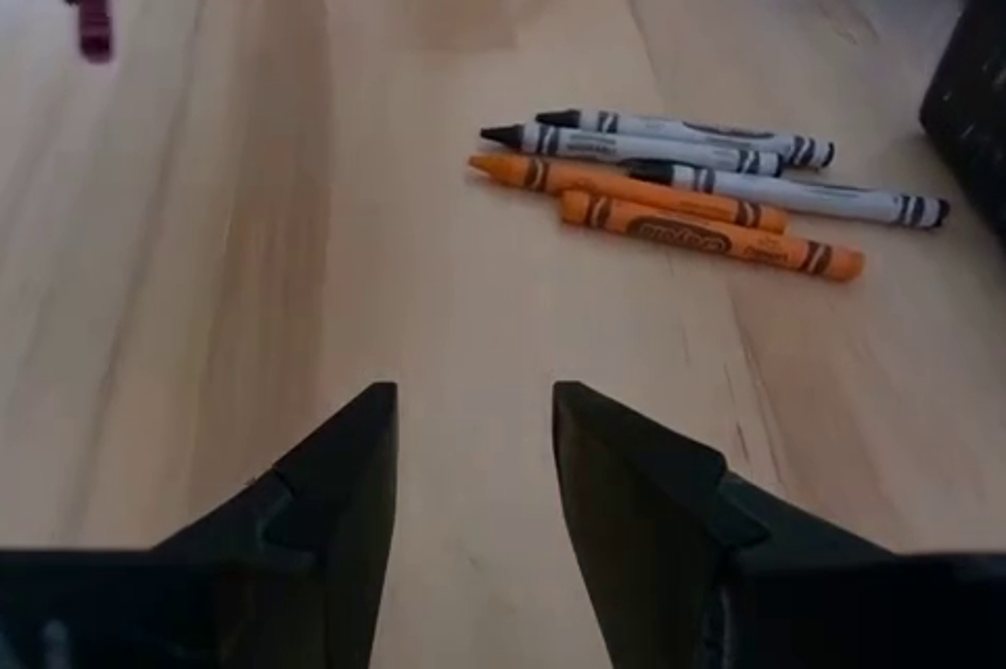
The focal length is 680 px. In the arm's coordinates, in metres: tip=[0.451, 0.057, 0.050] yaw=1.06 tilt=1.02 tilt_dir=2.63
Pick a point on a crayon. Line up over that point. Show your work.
Crayon: at (833, 262)
Spot straight below the gripper: (473, 526)
Error right in the image ≈ 0.102 m
Error up in the image ≈ 0.070 m
Image right, in the arm's axes = (cos(yaw), sin(yaw)) = (cos(1.06), sin(1.06)) = (0.489, 0.872)
Image up, in the arm's axes = (-sin(yaw), cos(yaw)) = (-0.872, 0.489)
Move = error right × image right + error up × image up = 0.102 × (0.489, 0.872) + 0.070 × (-0.872, 0.489) = (-0.011, 0.123) m
Target = tip + move = (0.451, 0.057) + (-0.011, 0.123) = (0.440, 0.180) m
Length of the move = √((-0.011)² + 0.123²) = 0.123 m
Already lined up (within 0.02 m)? 0.123 ≥ 0.02, so no
